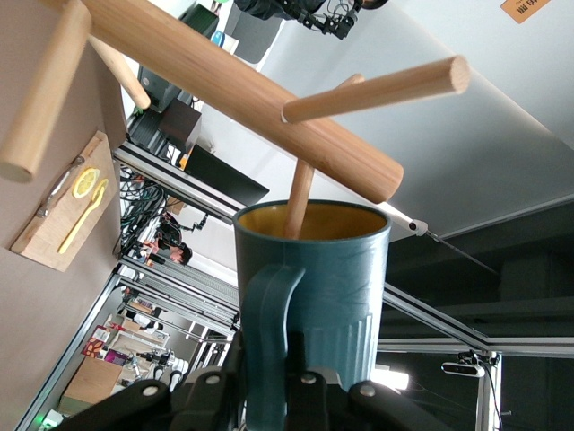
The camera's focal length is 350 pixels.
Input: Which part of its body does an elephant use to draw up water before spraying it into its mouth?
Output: Its trunk
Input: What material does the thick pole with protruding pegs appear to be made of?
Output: Light-coloured wood
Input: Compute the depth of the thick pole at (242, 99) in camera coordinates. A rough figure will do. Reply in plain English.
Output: In this image, the depth of the thick pole at (242, 99) is roughly 150 mm.
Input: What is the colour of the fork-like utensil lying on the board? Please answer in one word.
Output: Yellow
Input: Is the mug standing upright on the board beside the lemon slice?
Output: No, it is not.
